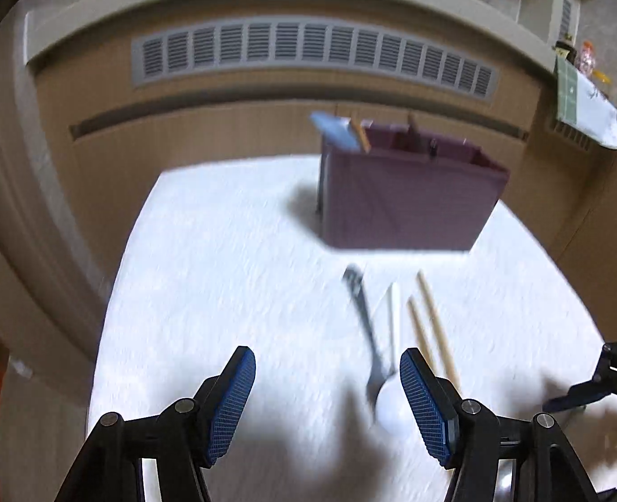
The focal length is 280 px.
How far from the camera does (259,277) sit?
0.24 metres

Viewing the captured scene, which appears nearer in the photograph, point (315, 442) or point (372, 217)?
point (315, 442)

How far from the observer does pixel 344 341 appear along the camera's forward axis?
0.20 meters

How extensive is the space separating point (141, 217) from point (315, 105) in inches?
11.26

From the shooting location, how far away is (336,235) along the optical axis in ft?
0.83

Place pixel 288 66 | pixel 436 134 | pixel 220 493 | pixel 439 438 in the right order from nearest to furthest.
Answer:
1. pixel 439 438
2. pixel 220 493
3. pixel 436 134
4. pixel 288 66

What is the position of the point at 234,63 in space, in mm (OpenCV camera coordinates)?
(-104, -260, 307)

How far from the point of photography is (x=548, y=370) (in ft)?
0.55

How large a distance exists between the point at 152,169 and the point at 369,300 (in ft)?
1.28

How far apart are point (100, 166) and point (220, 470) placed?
1.540 ft

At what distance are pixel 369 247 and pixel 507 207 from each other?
1.782 feet

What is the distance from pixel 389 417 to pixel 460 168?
203 mm

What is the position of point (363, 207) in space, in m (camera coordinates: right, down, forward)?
(0.047, -0.037, 0.231)

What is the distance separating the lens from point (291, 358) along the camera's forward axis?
18.3 cm

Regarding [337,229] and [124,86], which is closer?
[337,229]

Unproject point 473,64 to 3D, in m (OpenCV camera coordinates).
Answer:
(0.270, -0.328, 0.327)

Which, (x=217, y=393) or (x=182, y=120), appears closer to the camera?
(x=217, y=393)

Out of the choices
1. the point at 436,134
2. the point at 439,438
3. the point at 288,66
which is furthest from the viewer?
the point at 288,66

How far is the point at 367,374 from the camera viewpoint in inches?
6.91

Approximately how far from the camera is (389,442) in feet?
0.45

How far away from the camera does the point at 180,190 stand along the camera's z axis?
338 millimetres

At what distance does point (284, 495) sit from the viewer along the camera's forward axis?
0.11m

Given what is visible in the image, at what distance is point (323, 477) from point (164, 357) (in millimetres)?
138
